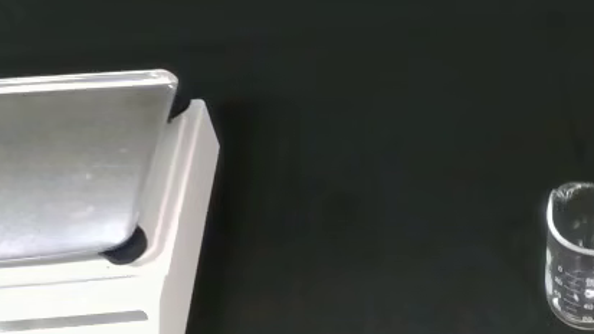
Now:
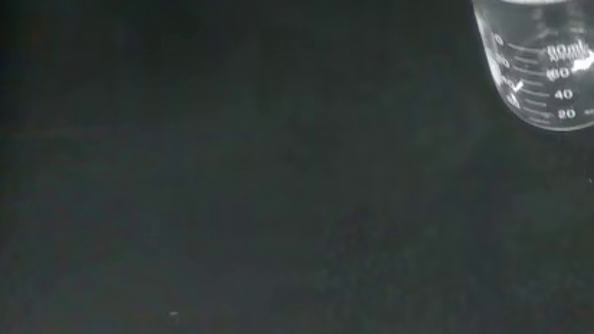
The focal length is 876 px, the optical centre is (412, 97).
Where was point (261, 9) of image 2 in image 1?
[403, 221]
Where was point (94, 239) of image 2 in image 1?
out of view
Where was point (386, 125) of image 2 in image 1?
[477, 306]
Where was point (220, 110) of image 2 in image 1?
[375, 277]
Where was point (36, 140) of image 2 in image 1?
[256, 274]
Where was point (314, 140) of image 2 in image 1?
[432, 306]
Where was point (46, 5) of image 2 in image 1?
[265, 191]
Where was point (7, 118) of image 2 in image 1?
[238, 257]
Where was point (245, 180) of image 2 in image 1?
[388, 322]
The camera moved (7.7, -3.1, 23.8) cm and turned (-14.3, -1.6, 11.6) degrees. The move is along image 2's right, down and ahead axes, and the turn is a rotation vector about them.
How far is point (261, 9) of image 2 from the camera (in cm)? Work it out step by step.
Match in image 1: (403, 221)
Lens distortion: small
Without the rotation = (403, 221) rotated by (14.3, 1.6, -11.6) degrees = (430, -1)
Parallax in x = 430 − 261 = 169 px
Pixels from centre = 430 − 412 = 18 px
Depth = (focal length × move right − pixels from centre × move ahead) / parallax = (876 × 7.7 − 18 × 23.8) / 169 = (6745.2 − 428.4) / 169 = 6316.8 / 169 = 37.4 cm
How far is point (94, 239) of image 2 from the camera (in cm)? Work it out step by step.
Match in image 1: out of view, so can't triangulate
Estimated depth ≈ 32.8 cm
